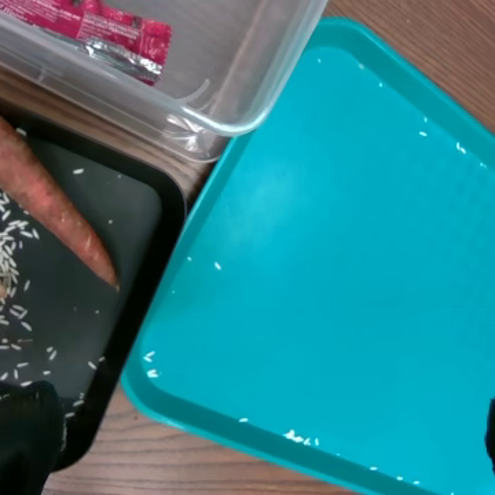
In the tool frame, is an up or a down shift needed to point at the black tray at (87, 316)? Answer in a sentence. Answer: For pointing at the black tray at (87, 316), the required vertical shift in the gripper's frame is down.
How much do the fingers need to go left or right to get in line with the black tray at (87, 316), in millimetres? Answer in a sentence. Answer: Laterally, the black tray at (87, 316) lies away from the gripper tips by 121 mm to the left.
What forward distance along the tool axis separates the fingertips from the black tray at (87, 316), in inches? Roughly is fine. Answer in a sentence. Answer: The black tray at (87, 316) lies ahead of the gripper tips, along the gripper axis, by 6 in.
